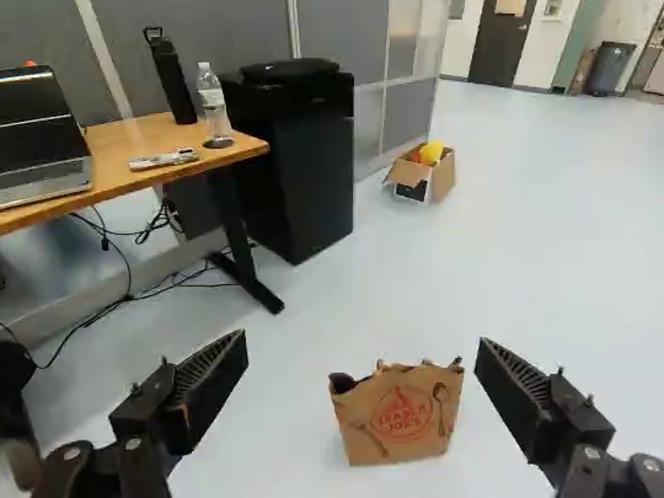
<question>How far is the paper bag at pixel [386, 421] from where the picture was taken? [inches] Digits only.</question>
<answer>29.5</answer>
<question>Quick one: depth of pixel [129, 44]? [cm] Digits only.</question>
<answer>117.4</answer>
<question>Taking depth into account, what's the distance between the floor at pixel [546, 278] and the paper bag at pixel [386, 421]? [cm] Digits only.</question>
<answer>119.8</answer>
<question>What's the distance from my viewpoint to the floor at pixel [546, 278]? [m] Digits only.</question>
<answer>1.403</answer>
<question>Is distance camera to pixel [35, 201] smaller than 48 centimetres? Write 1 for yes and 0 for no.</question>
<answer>0</answer>
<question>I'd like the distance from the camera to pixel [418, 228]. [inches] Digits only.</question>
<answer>72.5</answer>
